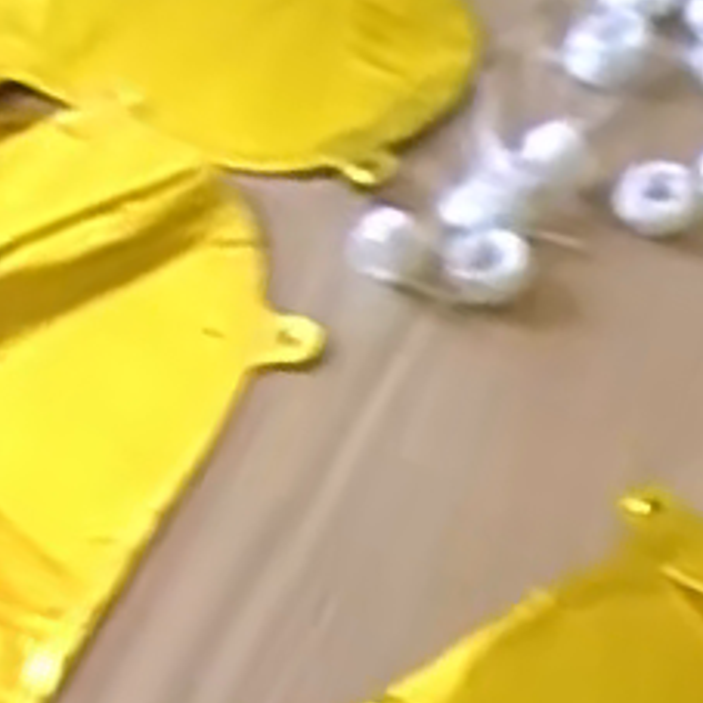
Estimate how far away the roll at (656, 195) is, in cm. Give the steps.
Endpoints: (609, 201), (702, 201)
Actual size ≈ 2.6 cm
Size in the image = 702 - 609 = 93 px
Focal length ≈ 1870 px
Distance from the camera = focal length * actual size / size in the image = 1870 * 2.6 / 93 = 52.3 cm
